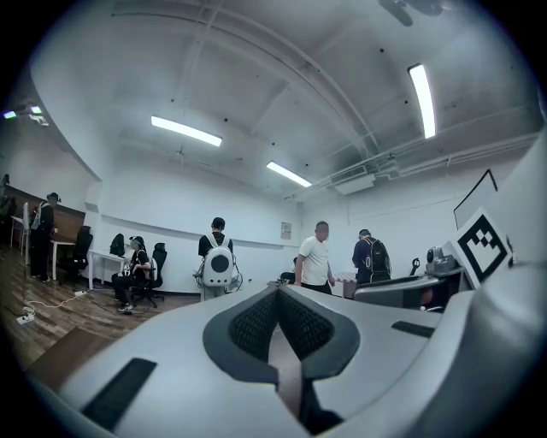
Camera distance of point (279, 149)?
about 2.95 metres

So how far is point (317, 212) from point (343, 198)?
about 1.05 metres

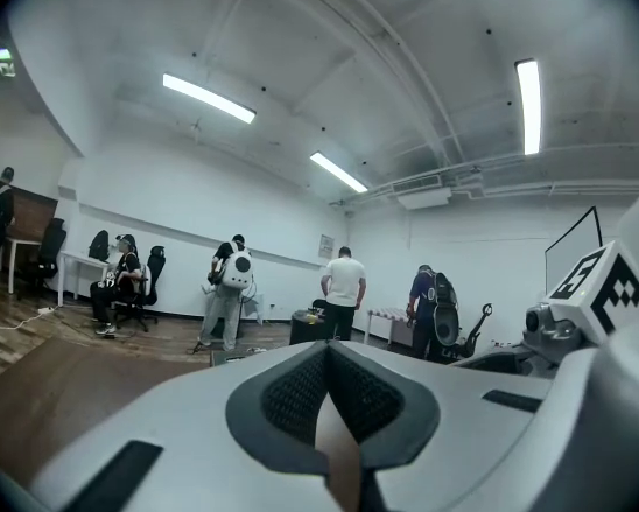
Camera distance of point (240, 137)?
about 2.88 metres

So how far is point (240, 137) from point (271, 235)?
about 2.13 metres

